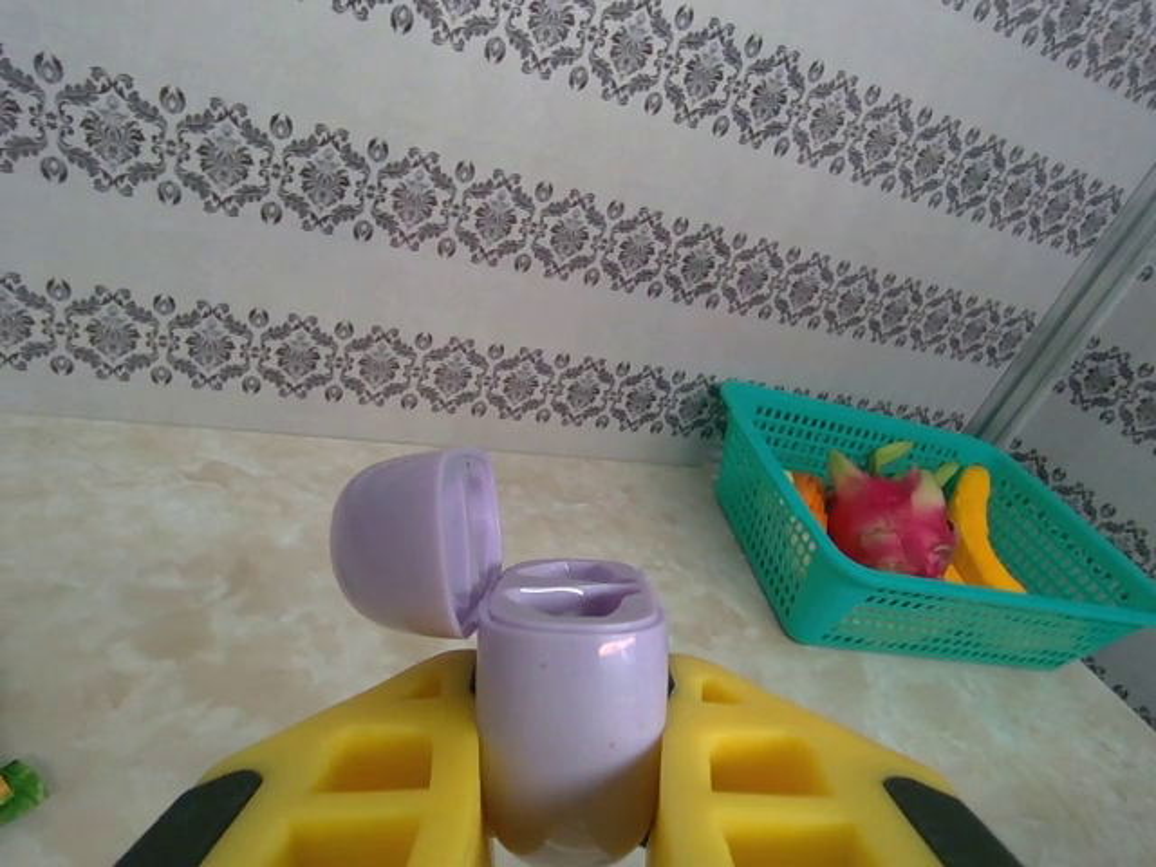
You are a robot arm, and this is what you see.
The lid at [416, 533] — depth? 0.080 m
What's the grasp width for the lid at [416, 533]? 0.022 m
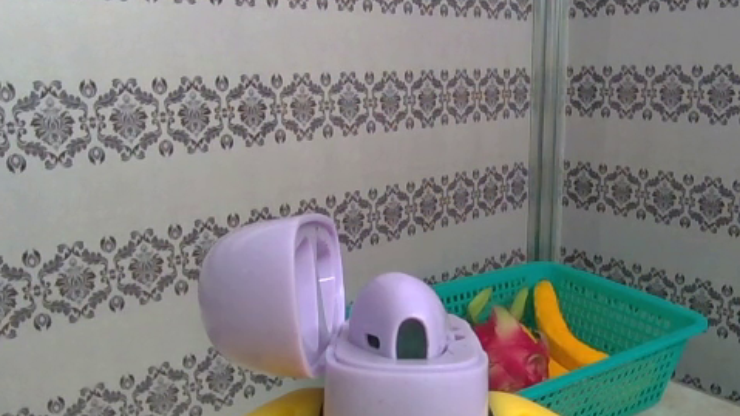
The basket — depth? 0.779 m
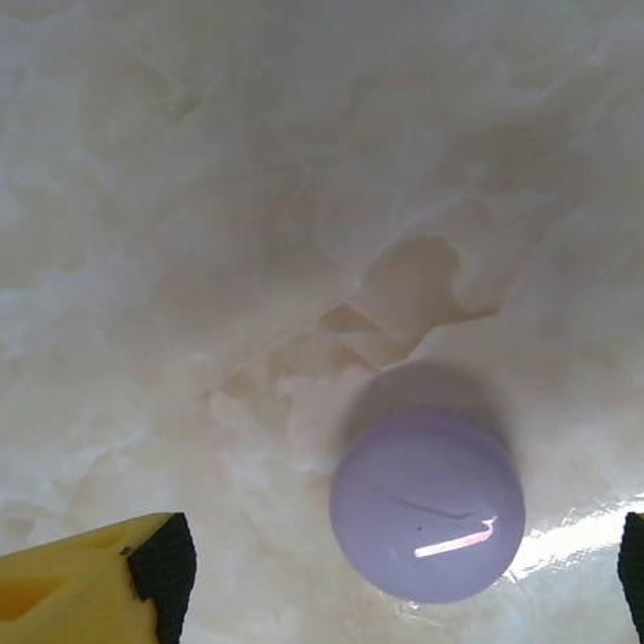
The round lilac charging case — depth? 0.129 m
